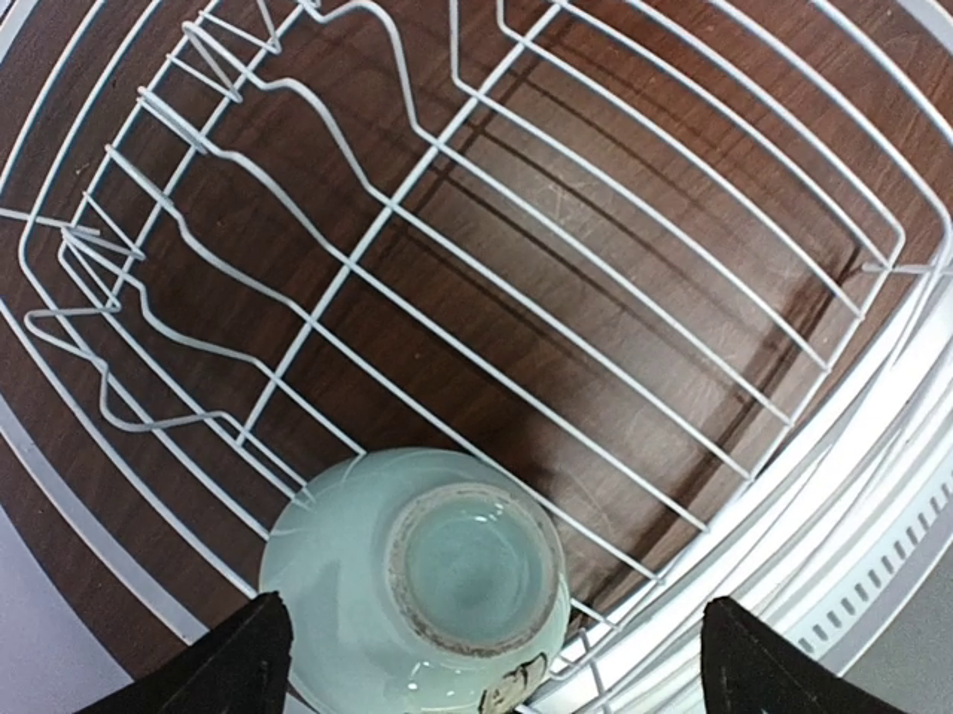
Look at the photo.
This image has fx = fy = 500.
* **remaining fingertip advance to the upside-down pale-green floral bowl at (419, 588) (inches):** 1
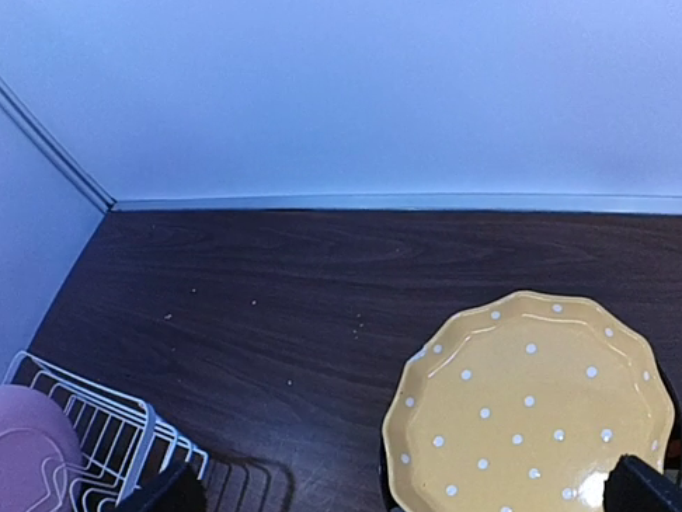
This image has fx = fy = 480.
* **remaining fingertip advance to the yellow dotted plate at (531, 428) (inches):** 6
